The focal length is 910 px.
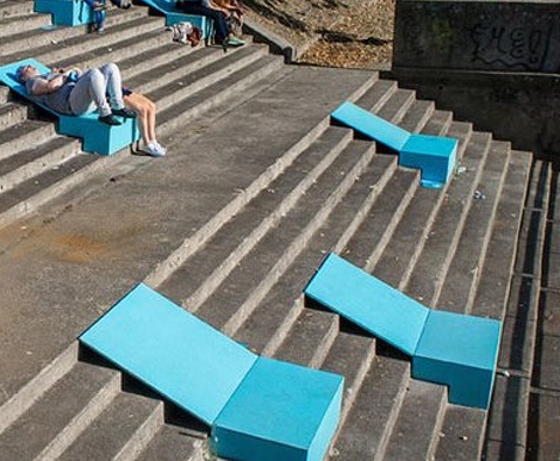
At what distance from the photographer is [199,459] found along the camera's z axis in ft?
17.6

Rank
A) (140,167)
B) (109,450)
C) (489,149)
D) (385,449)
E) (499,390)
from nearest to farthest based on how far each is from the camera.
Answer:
(109,450)
(385,449)
(499,390)
(140,167)
(489,149)

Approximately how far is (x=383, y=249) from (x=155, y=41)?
5911 millimetres

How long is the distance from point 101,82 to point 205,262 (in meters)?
2.77

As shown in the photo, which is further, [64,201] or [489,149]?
[489,149]

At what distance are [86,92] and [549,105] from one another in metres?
7.63

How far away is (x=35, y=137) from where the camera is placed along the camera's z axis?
8.82 m

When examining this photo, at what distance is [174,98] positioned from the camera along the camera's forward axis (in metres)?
11.2

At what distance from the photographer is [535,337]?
8.42 metres

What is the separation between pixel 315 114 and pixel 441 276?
3519 mm

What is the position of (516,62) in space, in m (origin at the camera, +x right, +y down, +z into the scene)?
(3.60, -2.56, 13.59)

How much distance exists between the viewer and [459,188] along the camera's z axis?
10.8 meters

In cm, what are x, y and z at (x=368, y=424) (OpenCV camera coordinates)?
(60, 132, 617)

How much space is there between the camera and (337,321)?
23.2 ft

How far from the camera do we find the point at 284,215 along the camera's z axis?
836 centimetres

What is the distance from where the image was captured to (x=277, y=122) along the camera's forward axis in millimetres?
10870

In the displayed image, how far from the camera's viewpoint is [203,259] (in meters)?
7.07

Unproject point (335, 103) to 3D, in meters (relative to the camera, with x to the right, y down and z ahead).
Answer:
(0.73, -1.68, 11.89)

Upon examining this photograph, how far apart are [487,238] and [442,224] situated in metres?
0.58

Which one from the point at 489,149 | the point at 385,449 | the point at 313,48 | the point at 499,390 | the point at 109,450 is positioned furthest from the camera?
the point at 313,48

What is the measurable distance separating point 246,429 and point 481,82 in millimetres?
9729

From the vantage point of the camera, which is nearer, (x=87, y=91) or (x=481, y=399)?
(x=481, y=399)

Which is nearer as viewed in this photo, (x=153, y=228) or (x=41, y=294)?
(x=41, y=294)
